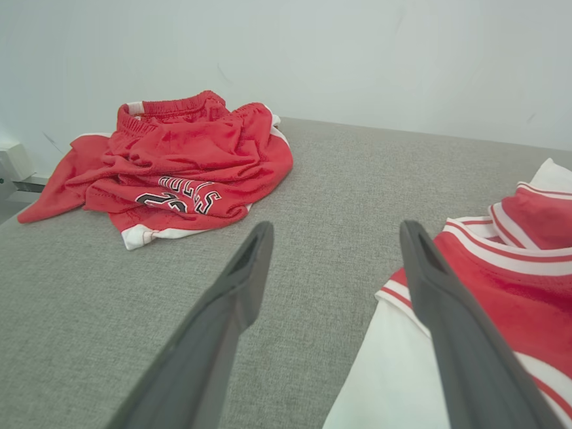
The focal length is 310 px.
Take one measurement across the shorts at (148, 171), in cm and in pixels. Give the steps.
Actual span ≈ 23.1 cm
Opposite edges: (39, 198), (285, 138)
Span in the image = √((285 − 39)² + (198 − 138)²) = 253 px
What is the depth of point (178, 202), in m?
0.238
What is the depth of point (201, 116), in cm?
36.8
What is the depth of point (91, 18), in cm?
54.7
